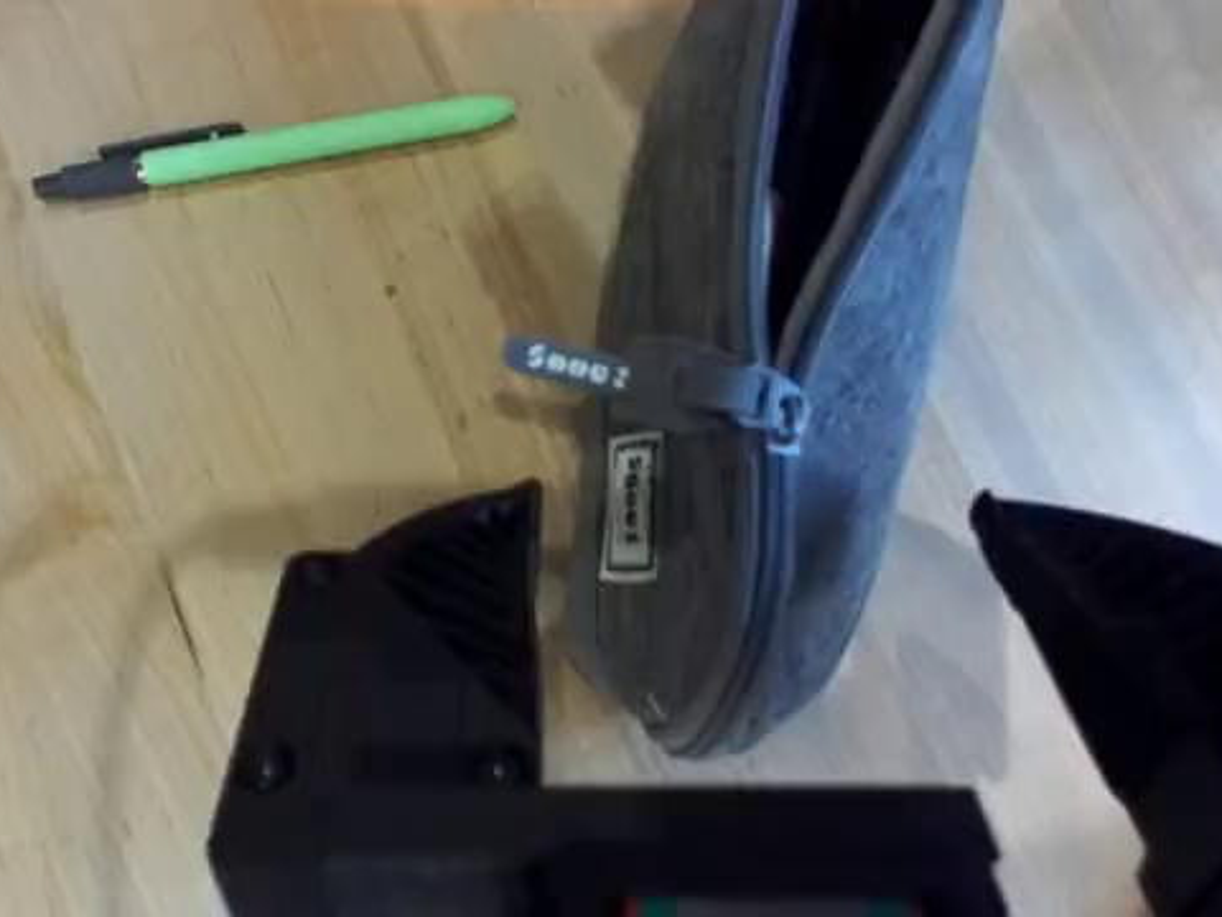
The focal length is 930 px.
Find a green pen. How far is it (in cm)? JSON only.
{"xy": [202, 154], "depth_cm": 28.1}
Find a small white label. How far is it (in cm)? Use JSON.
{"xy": [632, 449], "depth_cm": 22.6}
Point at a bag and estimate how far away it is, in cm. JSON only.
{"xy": [749, 500], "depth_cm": 18.1}
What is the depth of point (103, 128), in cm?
29.2
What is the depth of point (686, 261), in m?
0.216
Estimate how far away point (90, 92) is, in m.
0.293
